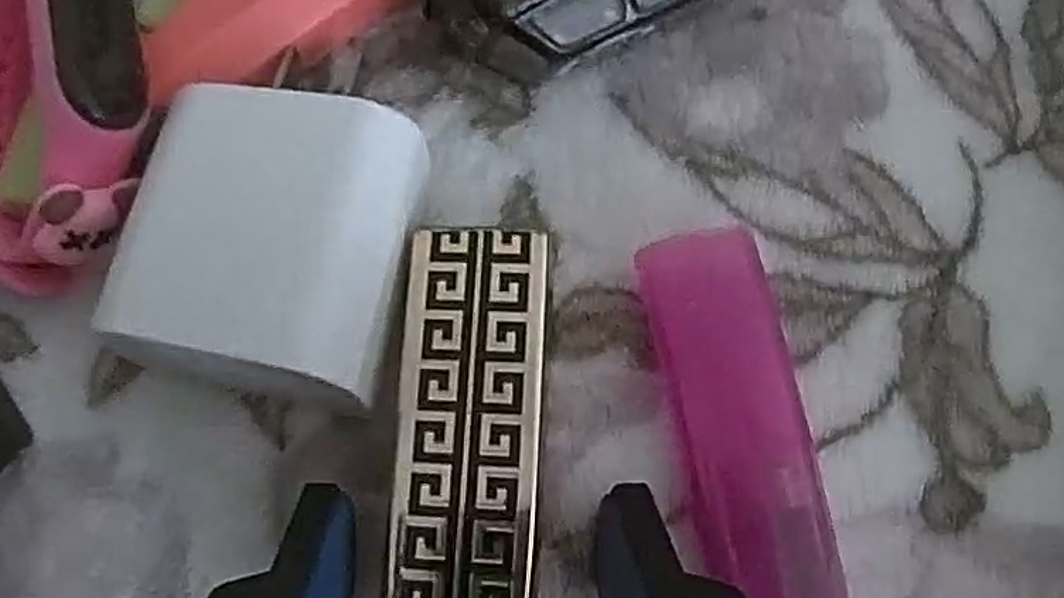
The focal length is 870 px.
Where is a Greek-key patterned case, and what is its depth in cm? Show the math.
Pixel: (463, 501)
Opposite edges: (391, 503), (537, 514)
Apparent span = √((537 − 391)² + (514 − 503)²) = 146 px
True span ≈ 2.0 cm
Distance = focal length × true span / apparent span = 870 × 2.0 / 146 = 11.9 cm
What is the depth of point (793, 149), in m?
0.140
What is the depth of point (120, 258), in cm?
11.9
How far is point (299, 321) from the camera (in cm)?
11.2
